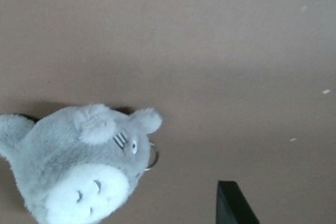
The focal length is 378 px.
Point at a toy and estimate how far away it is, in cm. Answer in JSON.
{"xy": [73, 163], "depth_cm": 21.9}
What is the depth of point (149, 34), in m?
0.305
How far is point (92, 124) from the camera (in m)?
0.224
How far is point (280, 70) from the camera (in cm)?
34.2
